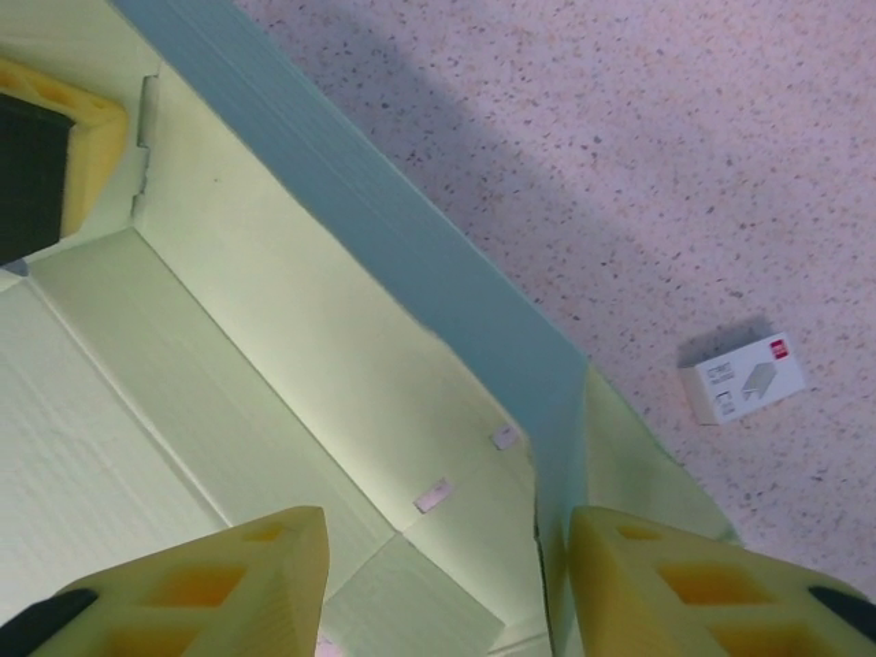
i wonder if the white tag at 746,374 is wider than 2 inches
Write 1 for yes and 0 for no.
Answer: 0
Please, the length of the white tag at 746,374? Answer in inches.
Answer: 2.2
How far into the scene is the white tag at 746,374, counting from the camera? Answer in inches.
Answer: 10.1
